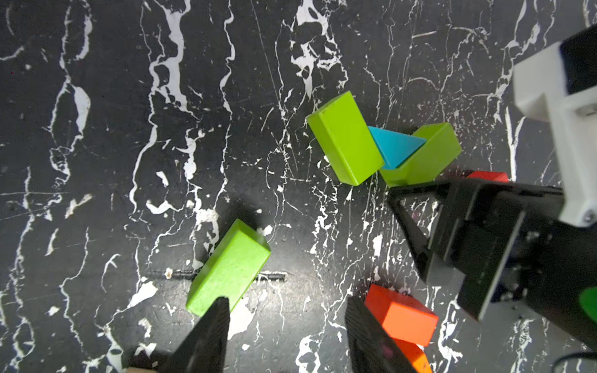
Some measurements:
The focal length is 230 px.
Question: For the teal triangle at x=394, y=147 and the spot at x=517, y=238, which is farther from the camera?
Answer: teal triangle at x=394, y=147

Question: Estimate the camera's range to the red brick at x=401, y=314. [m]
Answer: 0.200

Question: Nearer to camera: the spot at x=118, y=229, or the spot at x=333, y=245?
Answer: spot at x=118, y=229

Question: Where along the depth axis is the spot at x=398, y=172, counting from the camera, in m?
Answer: 0.182

